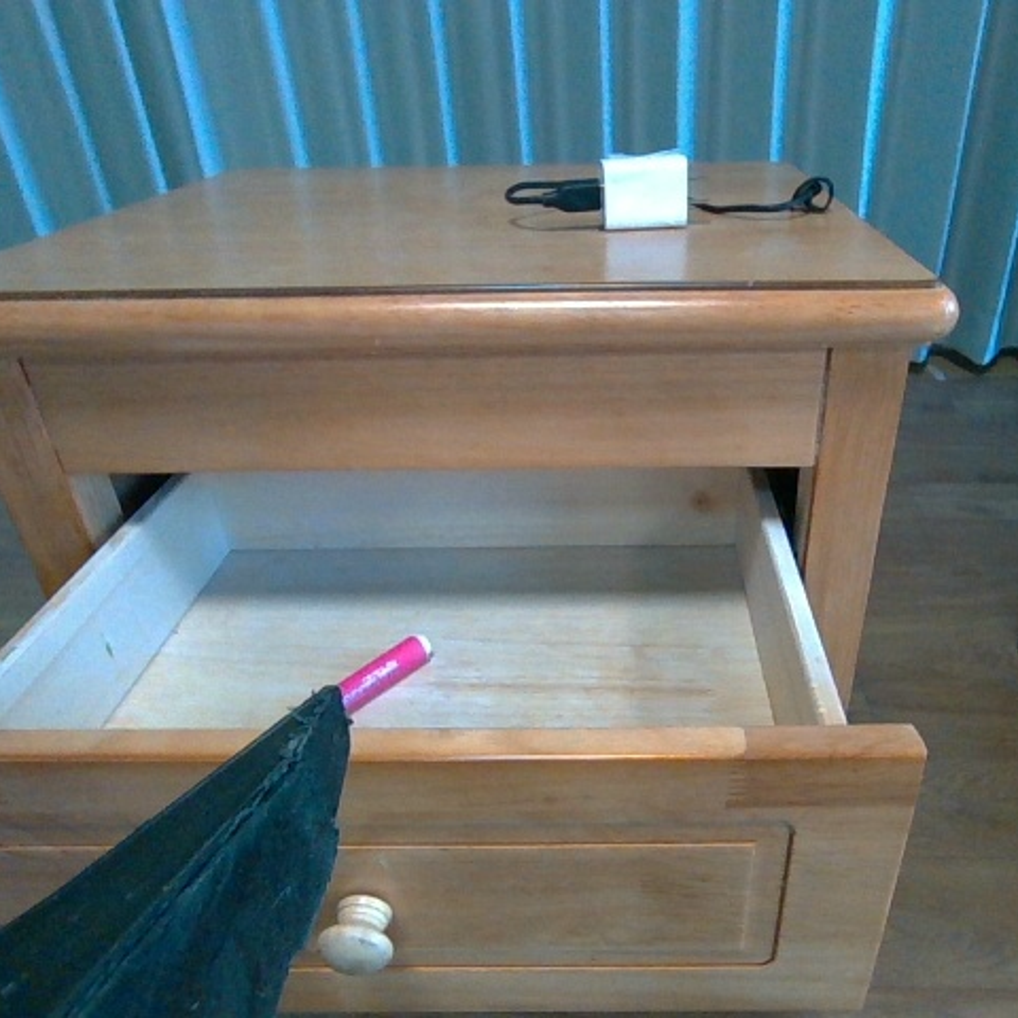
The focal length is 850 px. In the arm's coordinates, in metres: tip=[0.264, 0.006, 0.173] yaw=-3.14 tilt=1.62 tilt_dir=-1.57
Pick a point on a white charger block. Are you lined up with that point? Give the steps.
White charger block: at (643, 185)
Going straight down, the gripper lands: below the image
Gap right in the image ≈ 0.010 m
Gap up in the image ≈ 0.413 m
Image right, in the arm's axes = (cos(yaw), sin(yaw)) = (cos(-3.14), sin(-3.14)) = (-1.000, -0.002)
Image up, in the arm's axes = (-sin(yaw), cos(yaw)) = (0.002, -1.000)
Move = gap right × image right + gap up × image up = 0.010 × (-1.000, -0.002) + 0.413 × (0.002, -1.000) = (-0.009, -0.413) m
Goal = tip + move = (0.264, 0.006) + (-0.009, -0.413) = (0.255, -0.407) m
Distance to move = √((-0.009)² + (-0.413)²) = 0.413 m
Lined up (within 0.02 m)? 0.413 ≥ 0.02, so no
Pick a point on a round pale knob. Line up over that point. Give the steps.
Round pale knob: at (357, 949)
Going straight down, the gripper lands: below the image
Gap right in the image ≈ -0.098 m
Gap up in the image ≈ 0.102 m
Image right, in the arm's axes = (cos(yaw), sin(yaw)) = (cos(-3.14), sin(-3.14)) = (-1.000, -0.002)
Image up, in the arm's axes = (-sin(yaw), cos(yaw)) = (0.002, -1.000)
Move = gap right × image right + gap up × image up = -0.098 × (-1.000, -0.002) + 0.102 × (0.002, -1.000) = (0.098, -0.102) m
Goal = tip + move = (0.264, 0.006) + (0.098, -0.102) = (0.362, -0.096) m
Distance to move = √(0.098² + (-0.102)²) = 0.141 m
Already lined up (within 0.02 m)? 0.141 ≥ 0.02, so no
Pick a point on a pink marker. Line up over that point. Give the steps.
Pink marker: at (399, 662)
Going straight down, the gripper lands: below the image
Gap right in the image ≈ -0.128 m
Gap up in the image ≈ 0.285 m
Image right, in the arm's axes = (cos(yaw), sin(yaw)) = (cos(-3.14), sin(-3.14)) = (-1.000, -0.002)
Image up, in the arm's axes = (-sin(yaw), cos(yaw)) = (0.002, -1.000)
Move = gap right × image right + gap up × image up = -0.128 × (-1.000, -0.002) + 0.285 × (0.002, -1.000) = (0.129, -0.285) m
Goal = tip + move = (0.264, 0.006) + (0.129, -0.285) = (0.393, -0.279) m
Distance to move = √(0.129² + (-0.285)²) = 0.313 m
Already lined up (within 0.02 m)? 0.313 ≥ 0.02, so no
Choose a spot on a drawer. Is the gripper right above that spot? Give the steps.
Drawer: at (620, 806)
Going straight down, the gripper lands: below the image
Gap right in the image ≈ -0.009 m
Gap up in the image ≈ 0.119 m
Image right, in the arm's axes = (cos(yaw), sin(yaw)) = (cos(-3.14), sin(-3.14)) = (-1.000, -0.002)
Image up, in the arm's axes = (-sin(yaw), cos(yaw)) = (0.002, -1.000)
Move = gap right × image right + gap up × image up = -0.009 × (-1.000, -0.002) + 0.119 × (0.002, -1.000) = (0.009, -0.119) m
Goal = tip + move = (0.264, 0.006) + (0.009, -0.119) = (0.273, -0.113) m
Distance to move = √(0.009² + (-0.119)²) = 0.119 m
Lined up (within 0.02 m)? 0.119 ≥ 0.02, so no
